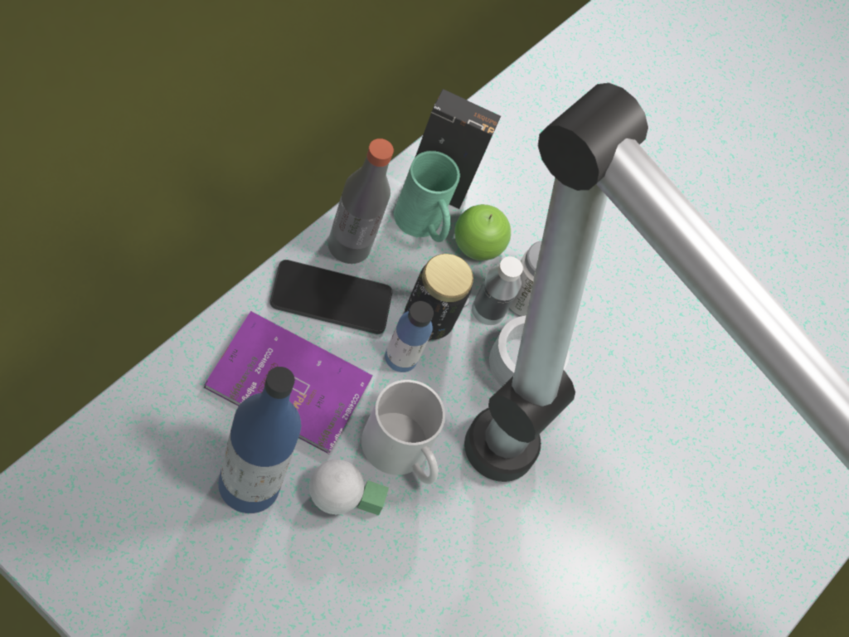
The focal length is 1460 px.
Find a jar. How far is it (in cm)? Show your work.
Position in the image: (443, 291)
Edges: (415, 284), (462, 307)
Apparent size = sqrt((462 - 415)^2 + (307 - 284)^2) = 52 px
Actual size ≈ 6.8 cm
Depth = focal length * actual size / apparent size = 1460 * 6.8 / 52 = 190.9 cm
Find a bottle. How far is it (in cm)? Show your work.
Position in the image: (409, 337)
Edges: (394, 329), (425, 343)
Apparent size = sqrt((425 - 394)^2 + (343 - 329)^2) = 34 px
Actual size ≈ 4.3 cm
Depth = focal length * actual size / apparent size = 1460 * 4.3 / 34 = 184.6 cm
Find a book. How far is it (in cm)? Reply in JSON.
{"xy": [313, 371], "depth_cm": 187.2}
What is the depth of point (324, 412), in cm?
184.8
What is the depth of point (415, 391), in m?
1.82
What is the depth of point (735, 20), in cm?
233.9
